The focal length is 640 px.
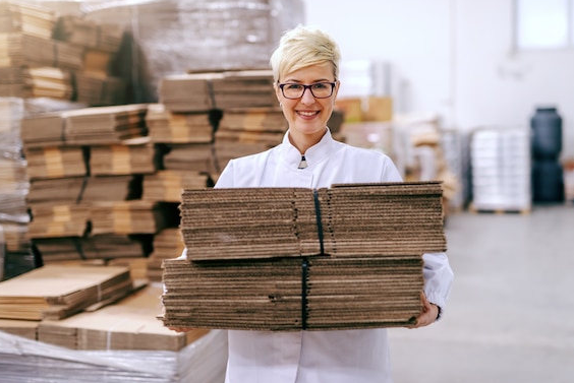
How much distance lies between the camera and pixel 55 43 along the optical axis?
5100mm

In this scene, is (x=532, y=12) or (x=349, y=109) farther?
(x=532, y=12)

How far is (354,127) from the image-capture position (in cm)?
913

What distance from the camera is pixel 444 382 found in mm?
4556

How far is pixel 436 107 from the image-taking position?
14.1m

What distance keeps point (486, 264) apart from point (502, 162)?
4557mm

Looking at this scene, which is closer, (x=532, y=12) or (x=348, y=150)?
(x=348, y=150)

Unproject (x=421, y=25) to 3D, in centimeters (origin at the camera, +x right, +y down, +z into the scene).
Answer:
(292, -359, 1393)

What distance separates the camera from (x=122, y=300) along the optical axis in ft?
13.4

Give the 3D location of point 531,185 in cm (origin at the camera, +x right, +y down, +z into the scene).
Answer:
(501, -13, 1322)

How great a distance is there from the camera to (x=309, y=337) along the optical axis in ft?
6.72

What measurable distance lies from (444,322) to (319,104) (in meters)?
4.34

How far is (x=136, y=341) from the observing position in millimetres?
3407

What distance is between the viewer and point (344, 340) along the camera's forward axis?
81.1 inches

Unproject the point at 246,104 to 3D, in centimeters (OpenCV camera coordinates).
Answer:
(-27, -59, 436)

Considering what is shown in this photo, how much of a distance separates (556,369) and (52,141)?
13.0 ft

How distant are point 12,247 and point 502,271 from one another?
5437mm

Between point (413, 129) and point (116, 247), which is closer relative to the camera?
point (116, 247)

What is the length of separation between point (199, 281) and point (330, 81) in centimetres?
72

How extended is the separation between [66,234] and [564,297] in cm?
482

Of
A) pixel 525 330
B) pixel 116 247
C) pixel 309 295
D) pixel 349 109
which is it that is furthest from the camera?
pixel 349 109

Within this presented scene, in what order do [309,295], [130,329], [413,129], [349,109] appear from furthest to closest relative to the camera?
[413,129]
[349,109]
[130,329]
[309,295]

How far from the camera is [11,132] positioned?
459 centimetres
